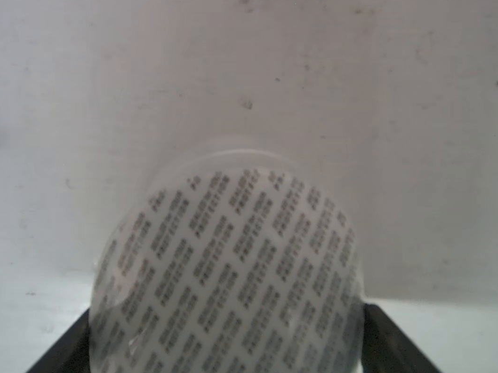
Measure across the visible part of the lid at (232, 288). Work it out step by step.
Physical size ≈ 6.8 cm
Opposite edges: (93, 288), (359, 288)
Size in the image = 359 - 93 = 266 px
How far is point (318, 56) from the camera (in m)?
0.096
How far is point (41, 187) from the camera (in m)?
0.103
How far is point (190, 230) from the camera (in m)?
0.075
